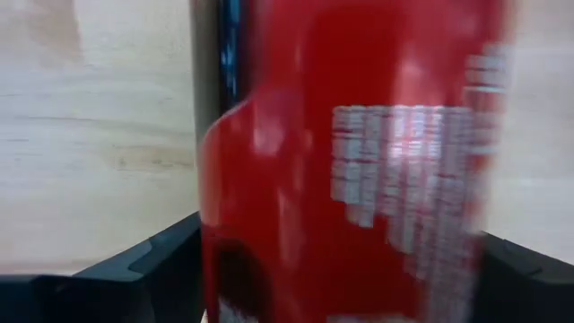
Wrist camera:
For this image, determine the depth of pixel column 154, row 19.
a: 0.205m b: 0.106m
b
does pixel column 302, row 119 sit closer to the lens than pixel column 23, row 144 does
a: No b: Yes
b
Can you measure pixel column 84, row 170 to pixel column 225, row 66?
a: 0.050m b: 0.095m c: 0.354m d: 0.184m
b
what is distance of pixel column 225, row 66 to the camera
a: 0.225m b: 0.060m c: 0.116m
b
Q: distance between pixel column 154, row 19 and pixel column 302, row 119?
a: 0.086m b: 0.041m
a
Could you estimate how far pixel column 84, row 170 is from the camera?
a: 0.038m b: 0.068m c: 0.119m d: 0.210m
c
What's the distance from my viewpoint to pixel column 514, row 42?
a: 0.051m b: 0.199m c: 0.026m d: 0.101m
d
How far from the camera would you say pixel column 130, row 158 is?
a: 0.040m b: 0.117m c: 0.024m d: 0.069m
b
